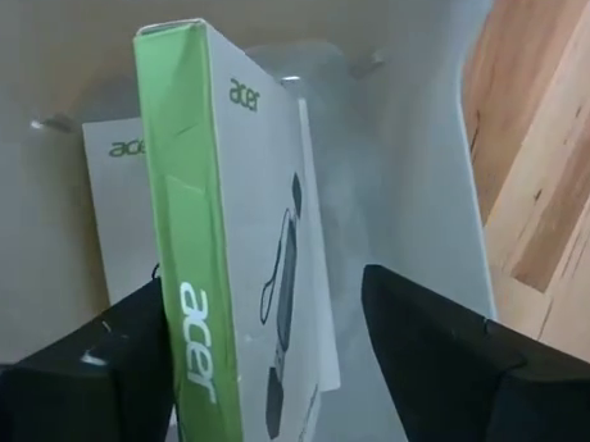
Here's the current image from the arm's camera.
[request] Looking at this frame, should the TCP go left to align with the green-and-white box at x=226, y=224?
[reply] yes
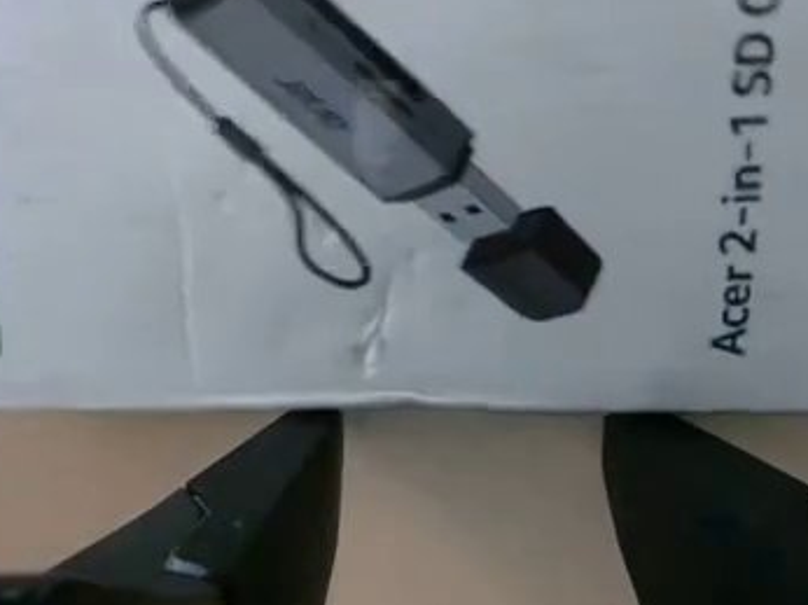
[request] Looking at this frame, should the TCP go left to align with the flat white card box at x=367, y=131?
[reply] yes
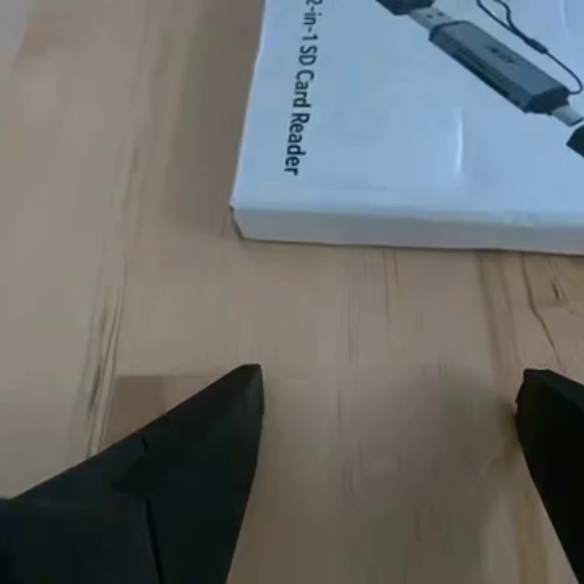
[request] Looking at this frame, should the TCP go left to align with the box at x=498, y=124?
[reply] no
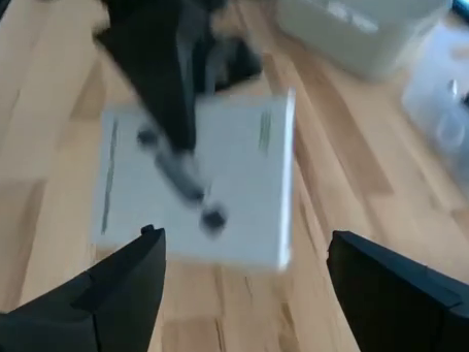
[request] Looking at this frame, should the TCP go left to align with the card at x=193, y=181?
[reply] yes
